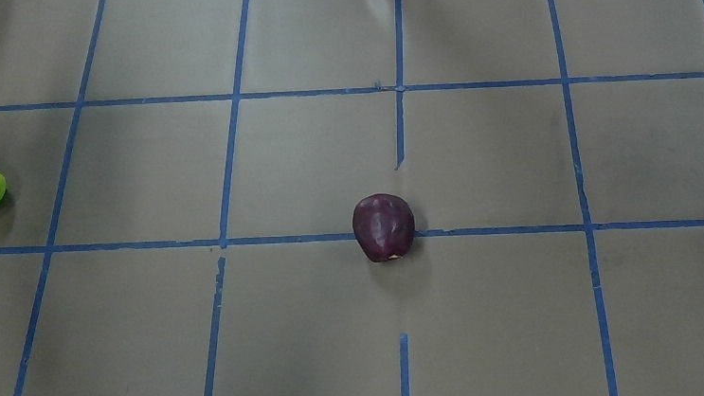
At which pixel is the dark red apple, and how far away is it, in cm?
(383, 225), 81.6 cm
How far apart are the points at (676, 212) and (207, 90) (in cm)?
69.3
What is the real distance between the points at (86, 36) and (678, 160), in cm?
91.6
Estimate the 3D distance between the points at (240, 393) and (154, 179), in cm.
34.3
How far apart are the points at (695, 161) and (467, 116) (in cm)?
31.8
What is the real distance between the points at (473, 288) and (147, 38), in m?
0.65
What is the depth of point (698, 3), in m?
1.02
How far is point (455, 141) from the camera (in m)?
0.94
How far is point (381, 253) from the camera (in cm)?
82.0
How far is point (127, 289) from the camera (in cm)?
87.3
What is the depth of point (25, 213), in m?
0.93
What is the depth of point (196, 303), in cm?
86.2
